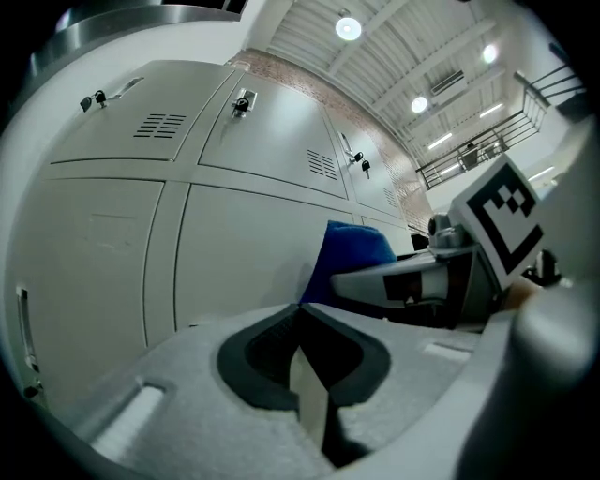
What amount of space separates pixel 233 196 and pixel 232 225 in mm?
38

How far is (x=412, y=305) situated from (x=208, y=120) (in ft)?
1.134

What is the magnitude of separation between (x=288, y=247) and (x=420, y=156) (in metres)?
5.980

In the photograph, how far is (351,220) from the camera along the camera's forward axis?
0.842 feet

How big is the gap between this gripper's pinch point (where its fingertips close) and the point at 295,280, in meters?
0.060

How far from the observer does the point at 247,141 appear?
0.632ft

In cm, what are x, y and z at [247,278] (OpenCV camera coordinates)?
(-5.7, 4.3, 14.1)

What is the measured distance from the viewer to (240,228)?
153 mm

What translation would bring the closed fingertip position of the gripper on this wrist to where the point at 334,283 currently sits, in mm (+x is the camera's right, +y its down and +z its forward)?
(25, -9, 23)

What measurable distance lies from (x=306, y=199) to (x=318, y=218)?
36 mm

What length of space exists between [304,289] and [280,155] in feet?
0.699

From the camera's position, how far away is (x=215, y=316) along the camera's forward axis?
114 millimetres

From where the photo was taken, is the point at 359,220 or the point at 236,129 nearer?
the point at 236,129

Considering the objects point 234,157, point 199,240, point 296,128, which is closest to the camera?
point 199,240

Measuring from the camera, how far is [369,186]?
13.66 inches

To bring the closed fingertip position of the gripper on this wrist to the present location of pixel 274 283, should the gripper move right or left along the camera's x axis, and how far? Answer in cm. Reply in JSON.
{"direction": "left", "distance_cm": 3.8}

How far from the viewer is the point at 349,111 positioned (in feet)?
6.775

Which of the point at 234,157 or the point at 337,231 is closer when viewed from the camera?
the point at 337,231

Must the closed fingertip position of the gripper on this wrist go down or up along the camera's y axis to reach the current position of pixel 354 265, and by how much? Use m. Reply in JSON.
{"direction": "up", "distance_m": 0.027}

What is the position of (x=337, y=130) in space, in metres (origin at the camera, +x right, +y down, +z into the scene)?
(0.112, -0.334, 0.370)

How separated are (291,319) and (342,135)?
494mm

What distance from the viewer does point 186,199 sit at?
12.9cm

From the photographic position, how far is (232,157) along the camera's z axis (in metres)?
0.171

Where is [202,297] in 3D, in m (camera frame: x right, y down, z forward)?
(-0.094, 0.057, 0.114)

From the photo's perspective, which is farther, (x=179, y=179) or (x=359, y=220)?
(x=359, y=220)

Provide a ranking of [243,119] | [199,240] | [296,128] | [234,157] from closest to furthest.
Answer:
[199,240] < [234,157] < [243,119] < [296,128]

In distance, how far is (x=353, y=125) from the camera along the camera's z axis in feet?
1.585
